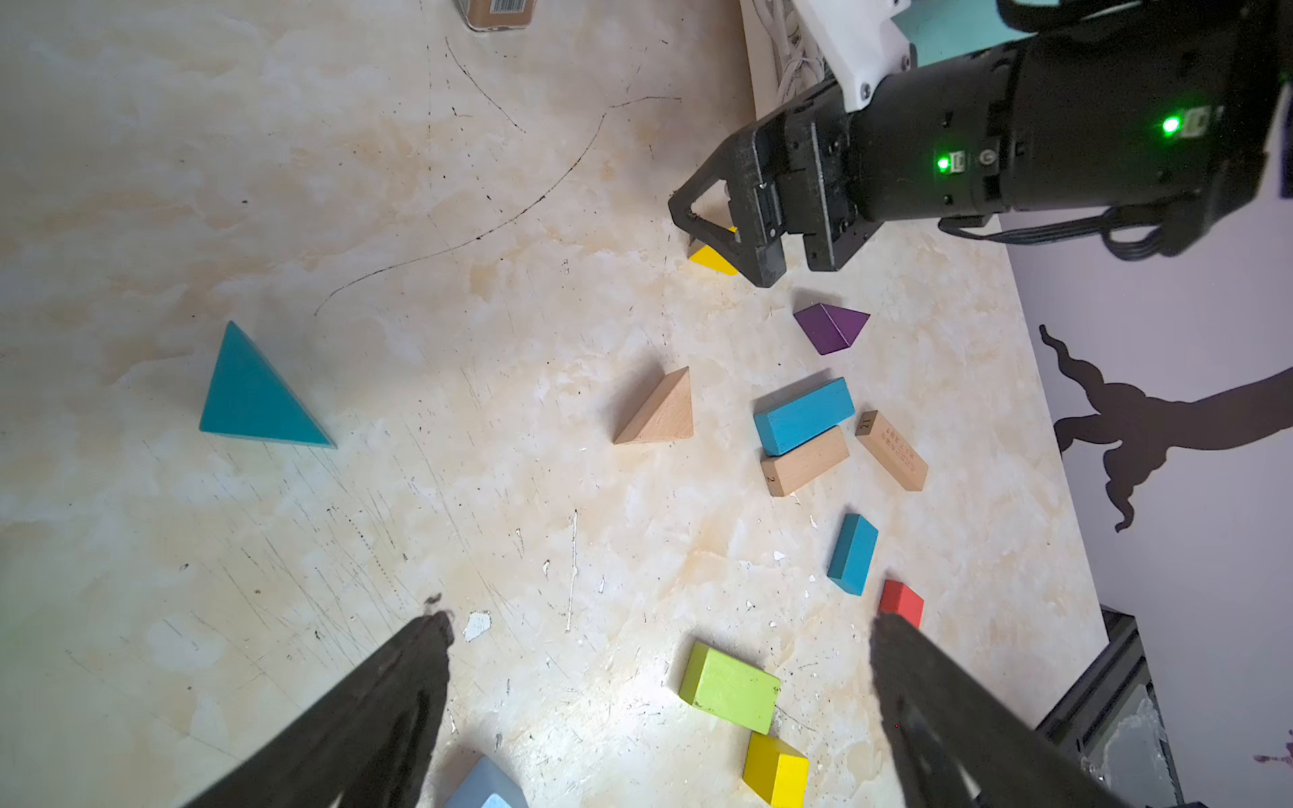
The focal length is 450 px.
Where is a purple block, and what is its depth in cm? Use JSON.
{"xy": [832, 326], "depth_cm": 34.6}
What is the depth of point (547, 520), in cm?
24.6
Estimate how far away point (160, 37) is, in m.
0.20
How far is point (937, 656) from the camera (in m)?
0.08
